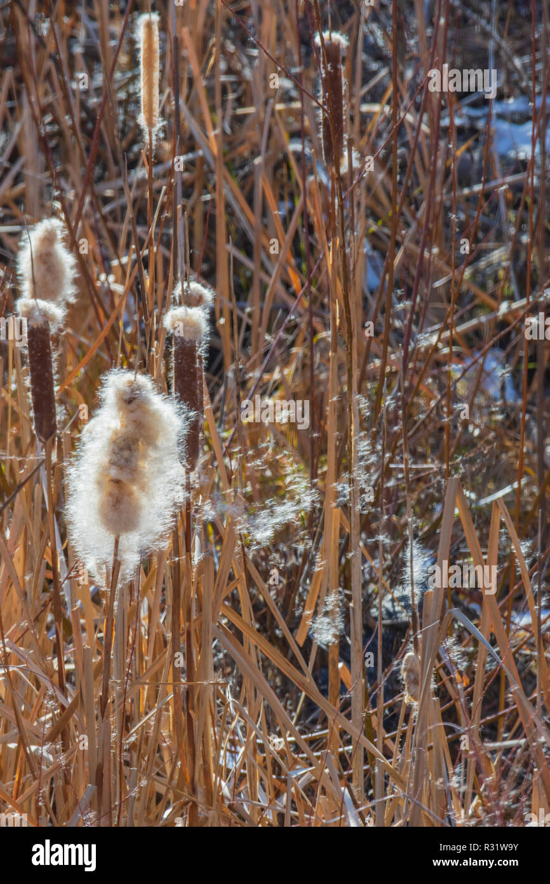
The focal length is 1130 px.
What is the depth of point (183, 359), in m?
1.013
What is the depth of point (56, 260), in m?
1.071
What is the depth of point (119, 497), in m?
0.923
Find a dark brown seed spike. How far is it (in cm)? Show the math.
Location: (333, 103)
Endpoints: (331, 165), (333, 40)
Size in pixels = √((333 - 331)² + (165 - 40)²) = 125 px
Physical size ≈ 12.4 cm
Distance = focal length · physical size / size in pixels = 1130 · 12.4 / 125 = 112.1 cm
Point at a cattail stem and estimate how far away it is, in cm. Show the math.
Location: (108, 628)
Endpoints: (101, 718), (117, 537)
Size in pixels = √((117 - 101)² + (718 - 537)²) = 182 px
Physical size ≈ 15.1 cm
Distance = focal length · physical size / size in pixels = 1130 · 15.1 / 182 = 93.8 cm
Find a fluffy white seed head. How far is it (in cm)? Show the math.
Location: (124, 474)
Endpoints: (103, 578), (142, 375)
Size in pixels = √((142 - 103)² + (578 - 375)²) = 207 px
Physical size ≈ 16.9 cm
Distance = focal length · physical size / size in pixels = 1130 · 16.9 / 207 = 92.3 cm
